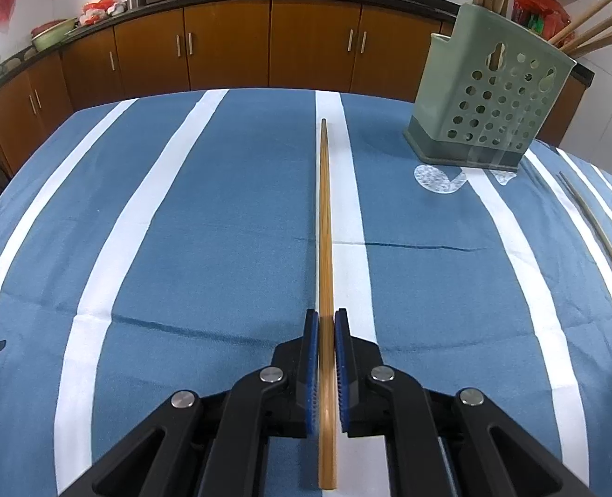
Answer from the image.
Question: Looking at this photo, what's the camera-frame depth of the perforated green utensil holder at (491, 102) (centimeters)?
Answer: About 17.7cm.

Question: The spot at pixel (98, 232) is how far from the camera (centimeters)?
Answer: About 15.7cm from the camera.

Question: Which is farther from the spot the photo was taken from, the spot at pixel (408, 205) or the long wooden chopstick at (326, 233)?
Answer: the spot at pixel (408, 205)

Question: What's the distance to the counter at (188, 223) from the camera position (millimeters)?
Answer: About 166mm.

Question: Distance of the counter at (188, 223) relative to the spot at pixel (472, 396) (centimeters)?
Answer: Roughly 16.6cm.

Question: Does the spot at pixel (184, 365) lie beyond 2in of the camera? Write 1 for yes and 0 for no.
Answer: 1

